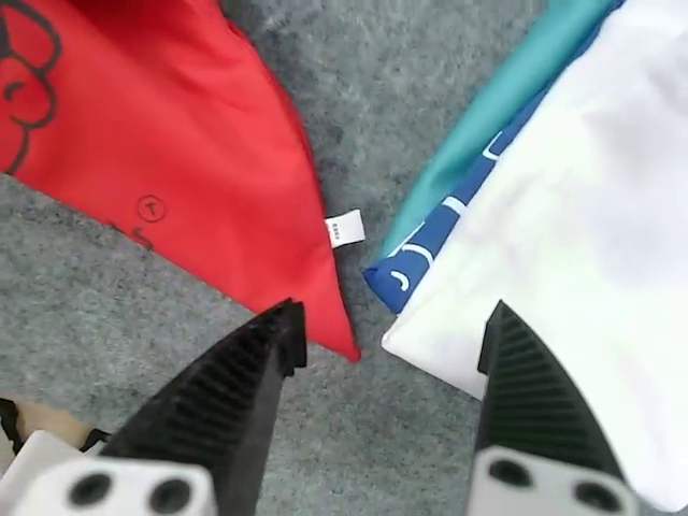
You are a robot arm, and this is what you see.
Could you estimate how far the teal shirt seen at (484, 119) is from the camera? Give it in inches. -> 8 in.
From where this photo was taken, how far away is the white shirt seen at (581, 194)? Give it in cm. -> 19 cm.
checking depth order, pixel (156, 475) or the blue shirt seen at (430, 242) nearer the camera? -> Pixel (156, 475).
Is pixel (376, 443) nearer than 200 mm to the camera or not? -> No.
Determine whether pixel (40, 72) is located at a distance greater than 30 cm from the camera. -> No.
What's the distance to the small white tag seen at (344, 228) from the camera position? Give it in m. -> 0.22 m.
